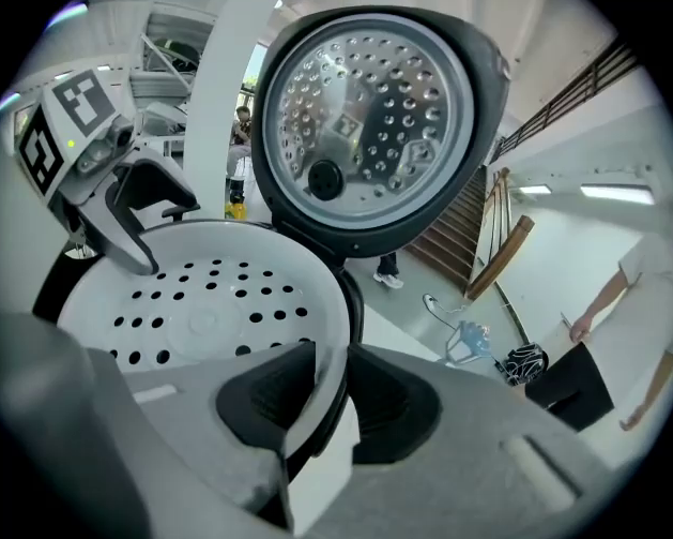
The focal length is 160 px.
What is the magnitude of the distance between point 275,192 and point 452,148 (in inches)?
7.90

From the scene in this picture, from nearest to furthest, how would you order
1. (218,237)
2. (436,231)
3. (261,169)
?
(218,237), (261,169), (436,231)

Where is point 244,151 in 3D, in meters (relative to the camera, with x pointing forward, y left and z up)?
(1.975, 1.448, 1.841)

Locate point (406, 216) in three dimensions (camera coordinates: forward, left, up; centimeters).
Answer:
(13.7, -6.4, 4.8)

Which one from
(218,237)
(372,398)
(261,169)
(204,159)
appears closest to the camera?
(372,398)

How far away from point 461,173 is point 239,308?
0.221m

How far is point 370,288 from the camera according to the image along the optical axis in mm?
1427

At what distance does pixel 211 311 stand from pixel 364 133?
0.223 meters

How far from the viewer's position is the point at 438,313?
4.576ft

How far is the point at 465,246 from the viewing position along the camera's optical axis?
218.2cm

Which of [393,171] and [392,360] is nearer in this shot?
[392,360]

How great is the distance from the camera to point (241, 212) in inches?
14.14

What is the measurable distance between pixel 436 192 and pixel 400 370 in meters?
0.132

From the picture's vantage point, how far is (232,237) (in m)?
0.166

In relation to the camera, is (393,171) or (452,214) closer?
(393,171)

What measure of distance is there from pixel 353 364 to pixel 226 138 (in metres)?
1.270

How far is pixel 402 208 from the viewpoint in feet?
0.446

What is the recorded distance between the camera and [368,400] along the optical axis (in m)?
0.076

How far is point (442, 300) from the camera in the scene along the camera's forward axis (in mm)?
1572

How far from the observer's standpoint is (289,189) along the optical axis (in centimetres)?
19.2

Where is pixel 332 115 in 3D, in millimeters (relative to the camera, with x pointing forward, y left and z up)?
(126, 4, 158)

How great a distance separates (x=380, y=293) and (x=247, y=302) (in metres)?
1.381
